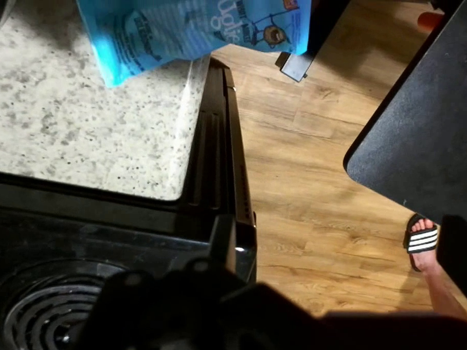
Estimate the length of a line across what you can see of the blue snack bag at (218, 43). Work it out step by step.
Physical span ≈ 17.0 cm
Endpoints: (92, 43), (306, 43)
Span in pixels = 306 - 92 = 214 px
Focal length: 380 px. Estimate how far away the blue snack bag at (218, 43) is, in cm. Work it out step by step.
Distance = focal length · physical span / span in pixels = 380 · 17.0 / 214 = 30.2 cm
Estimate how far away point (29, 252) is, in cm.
35.1
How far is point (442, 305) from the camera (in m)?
1.394
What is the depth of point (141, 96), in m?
0.340
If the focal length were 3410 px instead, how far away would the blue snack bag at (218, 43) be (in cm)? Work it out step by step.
Distance = focal length · physical span / span in pixels = 3410 · 17.0 / 214 = 270.9 cm
